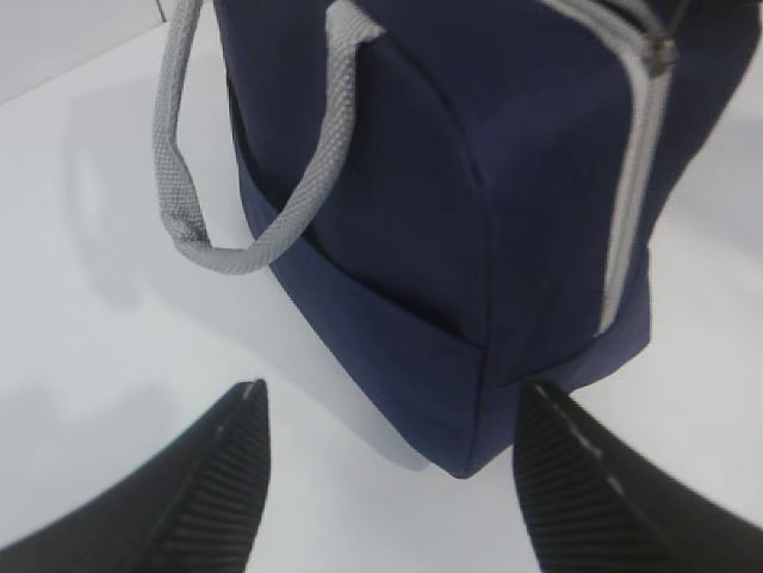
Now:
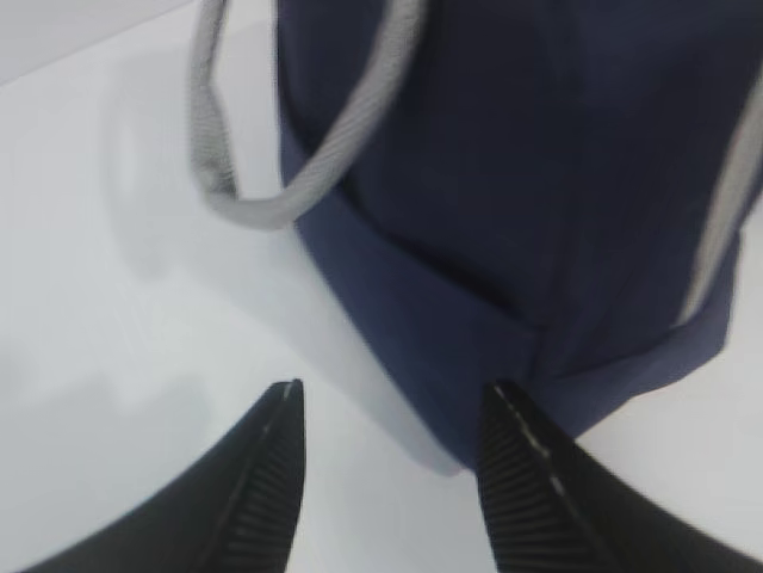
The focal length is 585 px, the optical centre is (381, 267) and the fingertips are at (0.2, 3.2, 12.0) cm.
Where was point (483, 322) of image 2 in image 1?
[435, 347]
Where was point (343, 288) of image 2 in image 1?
[311, 312]
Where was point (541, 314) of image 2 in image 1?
[481, 341]
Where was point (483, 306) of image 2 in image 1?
[434, 334]
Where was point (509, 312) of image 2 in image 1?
[456, 334]
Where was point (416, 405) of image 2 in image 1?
[383, 411]
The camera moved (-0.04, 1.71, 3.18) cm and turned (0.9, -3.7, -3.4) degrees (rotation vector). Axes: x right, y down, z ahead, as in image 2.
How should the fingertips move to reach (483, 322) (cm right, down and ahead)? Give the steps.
In image 1: (435, 347)
Lens distortion: small
Without the rotation = (435, 347) rotated by (-0.9, 3.7, 3.4) degrees = (468, 361)
Disparity in y = 361 - 322 = 39 px
Pixels from centre = 361 - 267 = 94 px
Depth = (focal length * move down - pixels from centre * move ahead) / disparity = (585 * 1.71 - 94 * 3.18) / 39 = (1000.35 - 298.92) / 39 = 701.43 / 39 = 18.0 cm
Right of the camera = (x - centre x) * depth / focal length = (483 - 381) * 18.0 / 585 = 3.1 cm
Down from the camera = (y - centre y) * depth / focal length = (322 - 267) * 18.0 / 585 = 1.7 cm
Offset = (right, down, depth) - fingertips = (3.1, 1.7, 18.0) - (0.2, 3.2, 12.0) = (2.9, -1.5, 6.0) cm
Is that point where the fingertips would close? no
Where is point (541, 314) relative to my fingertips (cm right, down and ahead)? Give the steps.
In image 1: (481, 341)
Lens distortion: small
Without the rotation = (481, 341) rotated by (-0.9, 3.7, 3.4) degrees = (516, 358)
Disparity in y = 358 - 314 = 44 px
Pixels from centre = 358 - 267 = 91 px
Depth = (focal length * move down - pixels from centre * move ahead) / disparity = (585 * 1.71 - 91 * 3.18) / 44 = (1000.35 - 289.38) / 44 = 710.97 / 44 = 16.2 cm
Right of the camera = (x - centre x) * depth / focal length = (541 - 381) * 16.2 / 585 = 4.4 cm
Down from the camera = (y - centre y) * depth / focal length = (314 - 267) * 16.2 / 585 = 1.3 cm
Offset = (right, down, depth) - fingertips = (4.4, 1.3, 16.2) - (0.2, 3.2, 12.0) = (4.2, -1.9, 4.2) cm
Is that point where the fingertips would close? no
